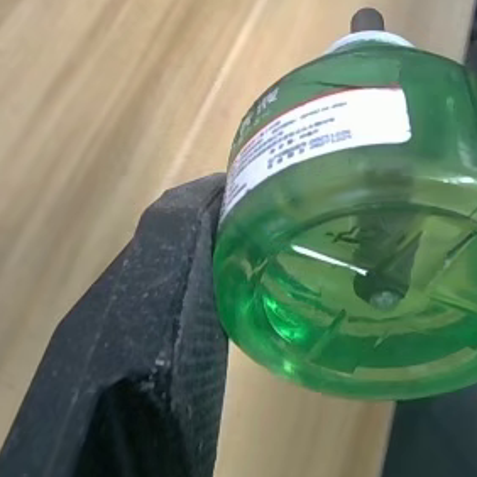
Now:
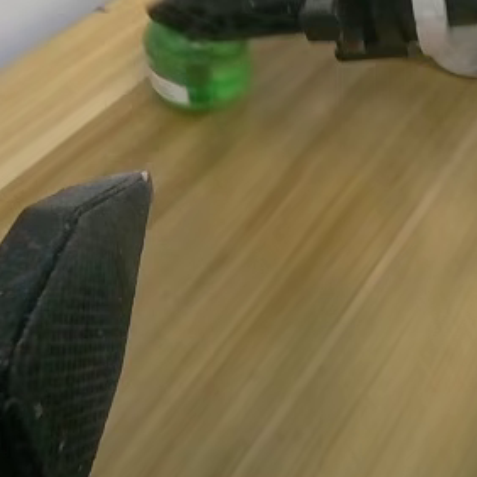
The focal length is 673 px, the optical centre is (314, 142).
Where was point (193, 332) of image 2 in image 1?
[56, 139]
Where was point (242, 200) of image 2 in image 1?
[78, 12]
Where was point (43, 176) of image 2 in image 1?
out of view
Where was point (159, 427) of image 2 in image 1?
[42, 226]
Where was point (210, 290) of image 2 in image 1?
[64, 99]
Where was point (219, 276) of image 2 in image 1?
[70, 86]
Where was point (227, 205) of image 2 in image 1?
[63, 18]
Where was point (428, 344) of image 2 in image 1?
hidden
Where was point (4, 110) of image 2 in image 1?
out of view
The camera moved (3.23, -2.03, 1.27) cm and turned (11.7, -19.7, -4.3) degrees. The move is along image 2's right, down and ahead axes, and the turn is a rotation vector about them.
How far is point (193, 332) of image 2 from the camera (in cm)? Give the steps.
Match in image 1: (56, 139)
Lens distortion: small
Without the rotation = (56, 139) rotated by (-11.7, 19.7, 4.3) degrees = (293, 265)
Disparity in x = 293 - 193 = 100 px
Pixels from centre = 293 - 314 = -21 px
Depth = (focal length × move right - pixels from centre × move ahead) / disparity = (673 × 3.23 - (-21) × 1.27) / 100 = (2173.79 - (-26.67)) / 100 = 2200.46 / 100 = 22.0 cm
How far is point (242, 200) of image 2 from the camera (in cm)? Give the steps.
Match in image 1: (78, 12)
Lens distortion: small
Without the rotation = (78, 12) rotated by (-11.7, 19.7, 4.3) degrees = (325, 148)
Disparity in x = 325 - 242 = 83 px
Pixels from centre = 325 - 314 = 11 px
Depth = (focal length × move right - pixels from centre × move ahead) / disparity = (673 × 3.23 - 11 × 1.27) / 83 = (2173.79 - 13.97) / 83 = 2159.82 / 83 = 26.0 cm
